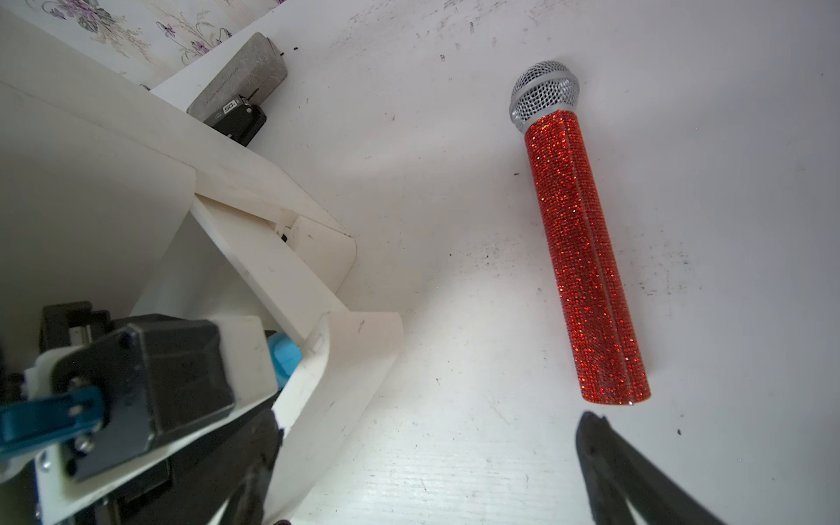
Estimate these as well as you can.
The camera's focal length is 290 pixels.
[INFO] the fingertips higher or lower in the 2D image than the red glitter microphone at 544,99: lower
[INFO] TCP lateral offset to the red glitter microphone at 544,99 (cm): 9 to the right
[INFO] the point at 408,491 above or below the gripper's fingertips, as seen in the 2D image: below
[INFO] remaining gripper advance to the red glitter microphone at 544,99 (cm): 18
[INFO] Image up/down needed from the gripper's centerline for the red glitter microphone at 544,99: up
